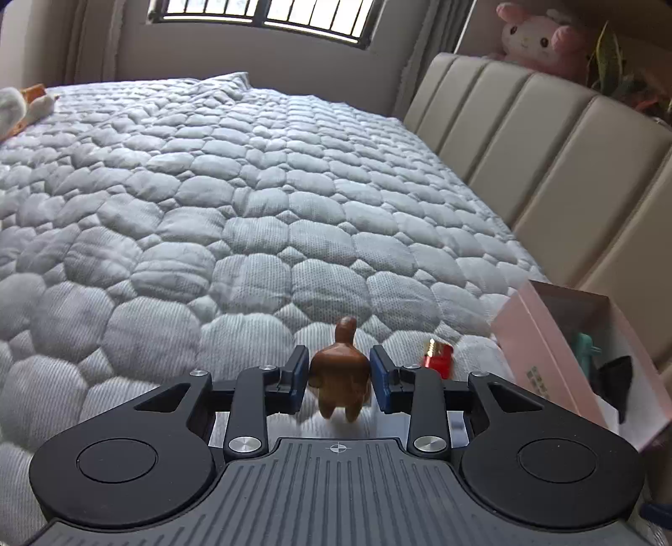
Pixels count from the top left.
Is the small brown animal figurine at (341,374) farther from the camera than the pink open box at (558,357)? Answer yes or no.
no
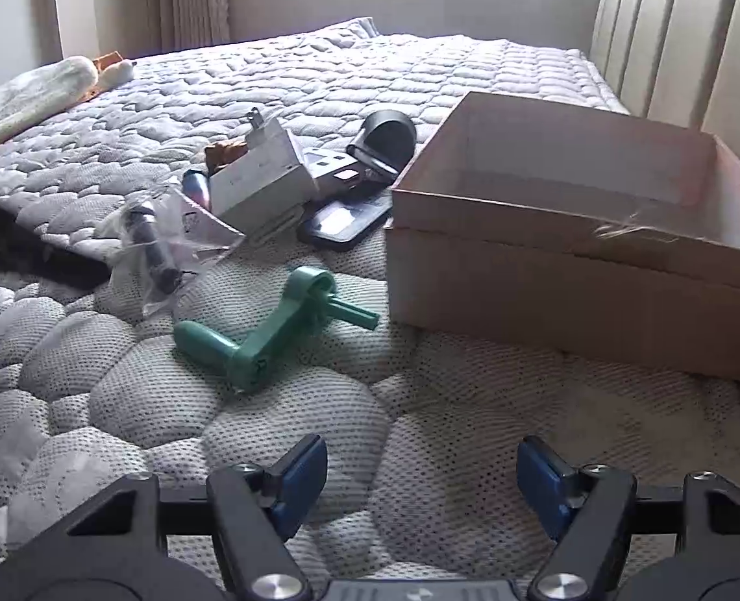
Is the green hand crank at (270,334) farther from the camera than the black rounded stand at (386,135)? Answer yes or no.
no
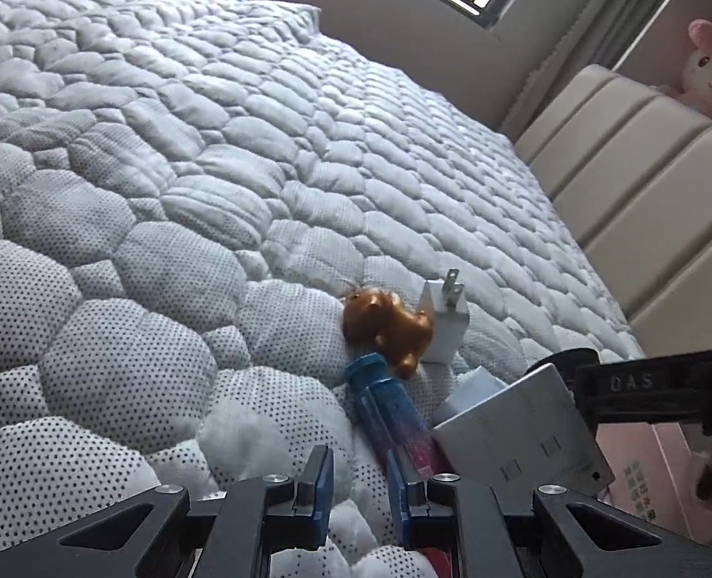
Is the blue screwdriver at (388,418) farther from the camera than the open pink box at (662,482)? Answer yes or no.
no
